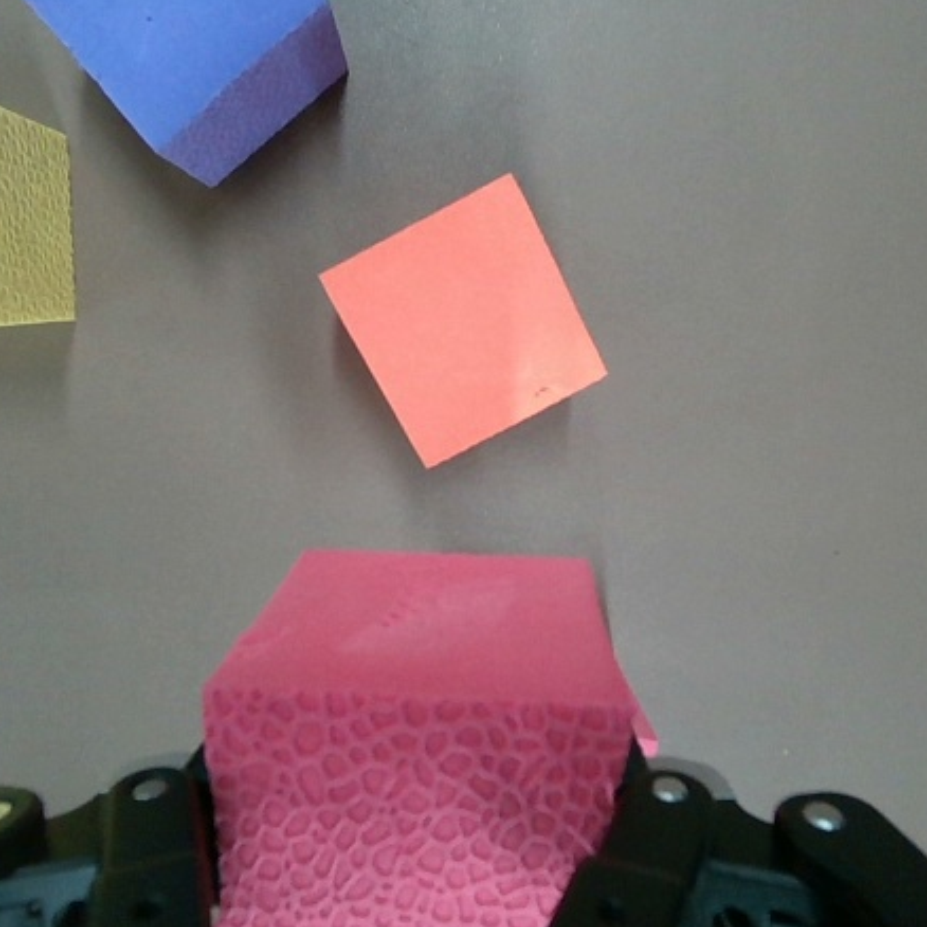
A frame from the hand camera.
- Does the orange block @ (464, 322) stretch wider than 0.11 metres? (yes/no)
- no
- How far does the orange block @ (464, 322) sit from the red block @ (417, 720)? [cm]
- about 13.4 centimetres
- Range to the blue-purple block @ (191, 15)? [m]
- about 0.210 metres
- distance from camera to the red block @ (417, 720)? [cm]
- about 11.2 centimetres
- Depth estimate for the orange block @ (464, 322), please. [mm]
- about 227 millimetres
